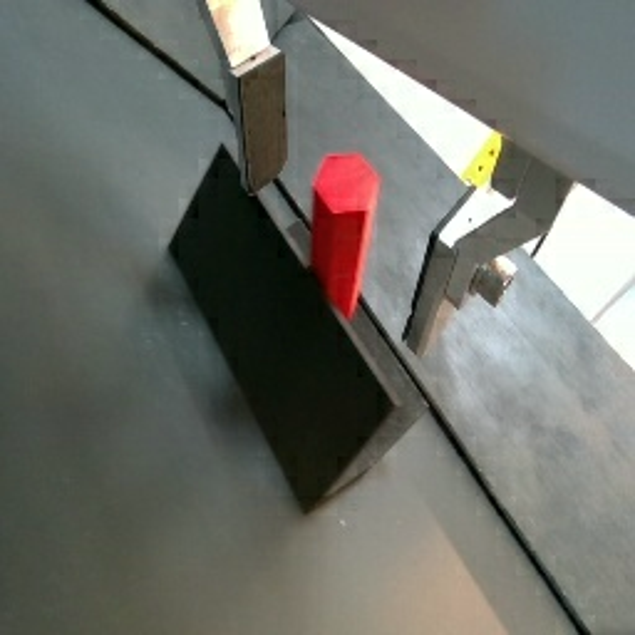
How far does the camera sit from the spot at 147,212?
200 millimeters
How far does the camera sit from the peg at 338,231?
131 millimeters
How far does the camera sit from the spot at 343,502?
170 millimeters
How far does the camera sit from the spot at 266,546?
125 millimeters
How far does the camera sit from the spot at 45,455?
93 millimeters
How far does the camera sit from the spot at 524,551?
309 millimeters
